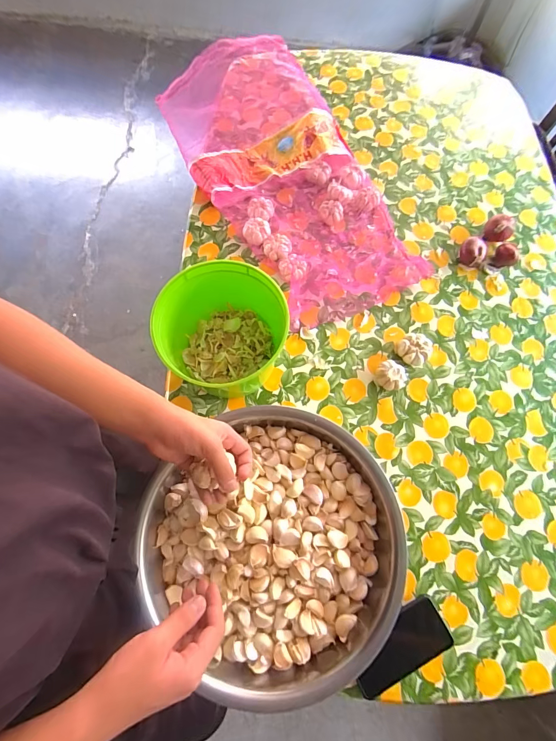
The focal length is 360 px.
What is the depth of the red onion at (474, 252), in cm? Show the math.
Opposite edges: (472, 236), (472, 268)
Physical size: about 6.9 cm
Apparent size = 268 - 236 = 32 px
Depth = focal length * physical size / apparent size = 360 * 6.9 / 32 = 77.6 cm
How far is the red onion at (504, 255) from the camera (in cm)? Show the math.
Opposite edges: (490, 258), (519, 258)
Physical size: about 6.3 cm
Apparent size = 519 - 490 = 29 px
Depth = focal length * physical size / apparent size = 360 * 6.3 / 29 = 78.2 cm
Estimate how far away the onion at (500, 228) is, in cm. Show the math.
Opposite edges: (482, 230), (514, 229)
Physical size: about 7.0 cm
Apparent size = sqrt((514 - 482)^2 + (230 - 229)^2) = 32 px
Depth = focal length * physical size / apparent size = 360 * 7.0 / 32 = 78.8 cm
